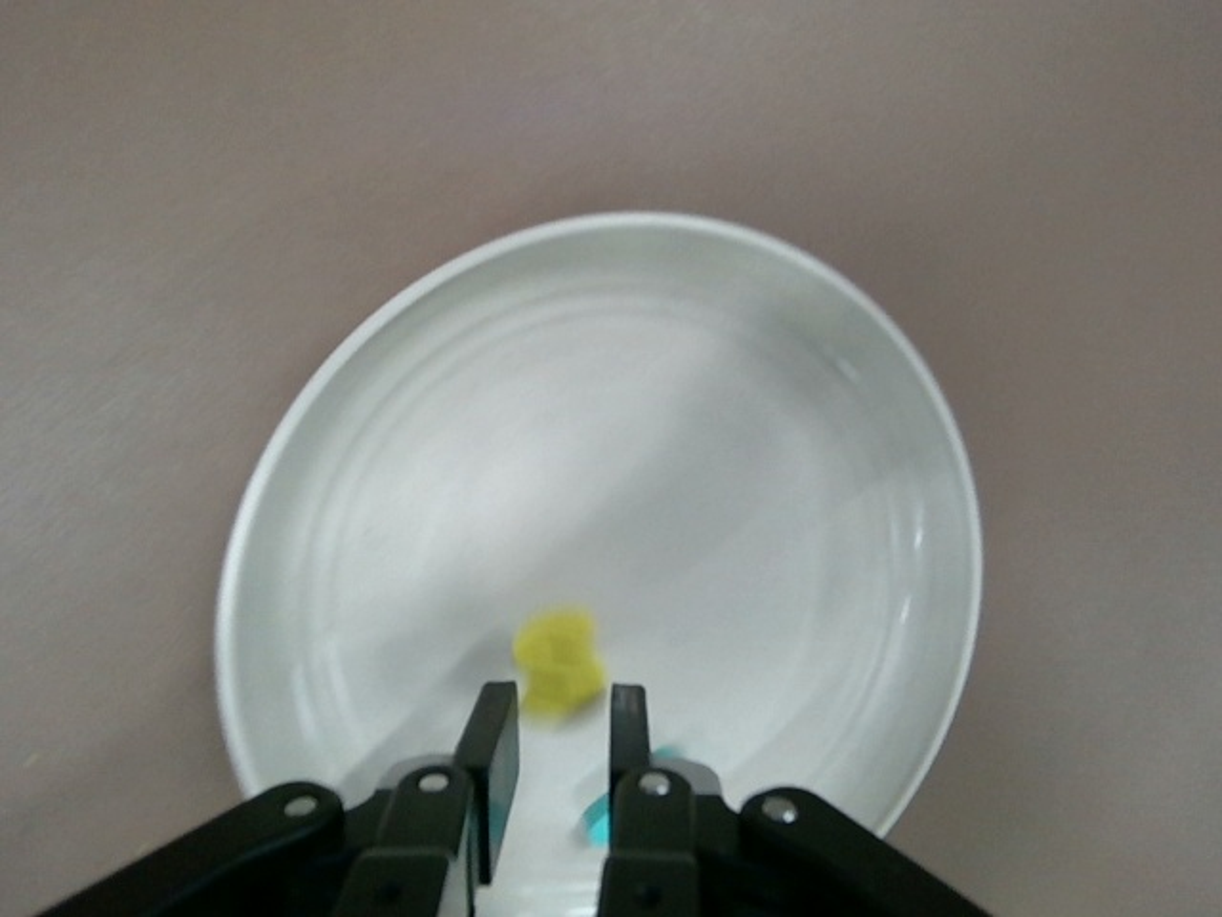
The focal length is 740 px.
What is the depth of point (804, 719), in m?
0.22
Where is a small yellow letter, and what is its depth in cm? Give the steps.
Position in the image: (562, 667)
Edges: (550, 609), (568, 720)
Span in pixels = √((568 - 550)² + (720 - 609)²) = 112 px
Real span ≈ 3.2 cm
Distance from the camera = focal length · real span / span in pixels = 740 · 3.2 / 112 = 21.1 cm
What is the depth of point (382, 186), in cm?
18.0
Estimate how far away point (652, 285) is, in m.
0.18
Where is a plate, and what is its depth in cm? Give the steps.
Position in the image: (764, 442)
Edges: (247, 492), (980, 536)
Span in pixels = √((980 - 247)² + (536 - 492)²) = 734 px
Real span ≈ 19.2 cm
Distance from the camera = focal length · real span / span in pixels = 740 · 19.2 / 734 = 19.4 cm
